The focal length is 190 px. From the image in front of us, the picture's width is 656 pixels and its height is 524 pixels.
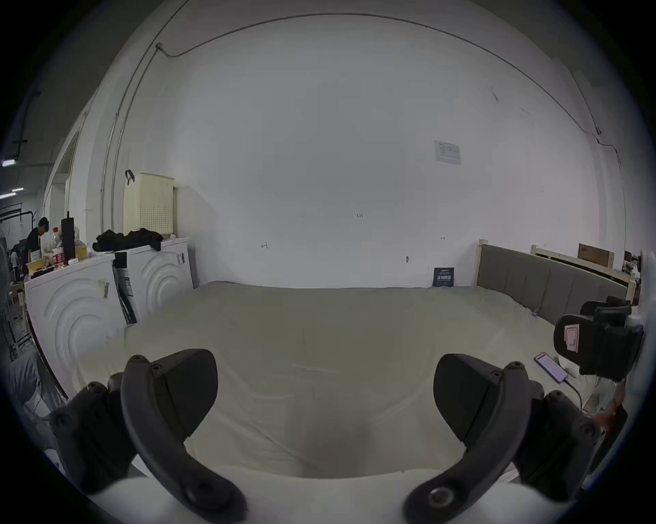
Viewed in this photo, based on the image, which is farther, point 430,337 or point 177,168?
point 177,168

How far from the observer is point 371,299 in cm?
101.5

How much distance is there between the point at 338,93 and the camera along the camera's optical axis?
103.9cm

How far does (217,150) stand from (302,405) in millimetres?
1628

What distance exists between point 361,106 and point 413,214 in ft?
2.799

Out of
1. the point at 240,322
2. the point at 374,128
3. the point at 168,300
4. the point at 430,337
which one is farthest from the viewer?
the point at 374,128

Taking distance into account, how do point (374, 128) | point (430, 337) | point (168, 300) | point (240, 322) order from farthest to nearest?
point (374, 128)
point (168, 300)
point (240, 322)
point (430, 337)

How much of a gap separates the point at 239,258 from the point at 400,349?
118.5 centimetres

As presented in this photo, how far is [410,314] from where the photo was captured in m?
0.824

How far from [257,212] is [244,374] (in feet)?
3.449

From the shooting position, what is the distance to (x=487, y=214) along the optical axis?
115.2 centimetres

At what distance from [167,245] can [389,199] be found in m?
1.477

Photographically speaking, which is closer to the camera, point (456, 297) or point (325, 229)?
point (456, 297)

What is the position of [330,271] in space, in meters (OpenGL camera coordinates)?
(0.016, -0.059, -1.289)

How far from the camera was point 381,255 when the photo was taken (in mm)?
1257

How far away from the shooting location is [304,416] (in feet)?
1.122

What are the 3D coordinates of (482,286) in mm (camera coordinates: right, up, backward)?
(1088, -164, -1078)

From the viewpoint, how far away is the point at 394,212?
1199 mm

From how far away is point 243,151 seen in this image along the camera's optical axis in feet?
3.786

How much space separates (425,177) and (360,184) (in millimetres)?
462

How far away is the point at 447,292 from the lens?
1.062 m

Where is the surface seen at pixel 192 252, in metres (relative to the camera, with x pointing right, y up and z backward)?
(-1.095, 0.083, -1.316)
